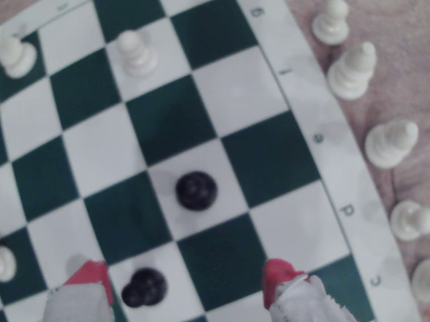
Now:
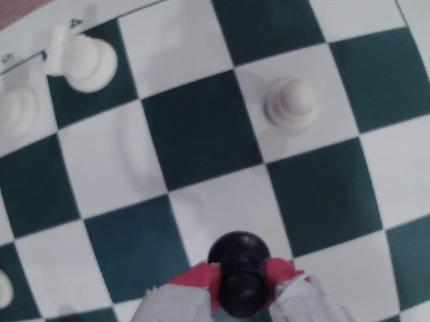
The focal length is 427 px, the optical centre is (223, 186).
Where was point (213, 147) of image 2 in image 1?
[91, 98]
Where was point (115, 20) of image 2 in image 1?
[37, 30]
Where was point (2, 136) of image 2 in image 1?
out of view
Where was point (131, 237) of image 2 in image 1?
[40, 169]
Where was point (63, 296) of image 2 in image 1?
out of view
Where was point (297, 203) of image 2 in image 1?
[149, 126]
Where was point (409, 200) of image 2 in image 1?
[241, 113]
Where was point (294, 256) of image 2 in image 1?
[150, 167]
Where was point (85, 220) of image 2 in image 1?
[12, 162]
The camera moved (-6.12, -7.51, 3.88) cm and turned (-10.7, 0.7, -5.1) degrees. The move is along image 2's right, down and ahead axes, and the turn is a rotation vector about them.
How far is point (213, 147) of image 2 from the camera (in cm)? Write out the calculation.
Same point in image 1: (91, 98)
Lens distortion: too large to triangulate
Estimated depth: about 15.5 cm
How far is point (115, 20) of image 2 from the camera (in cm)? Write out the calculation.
Same point in image 1: (37, 30)
Lens distortion: too large to triangulate
Estimated depth: about 15.4 cm
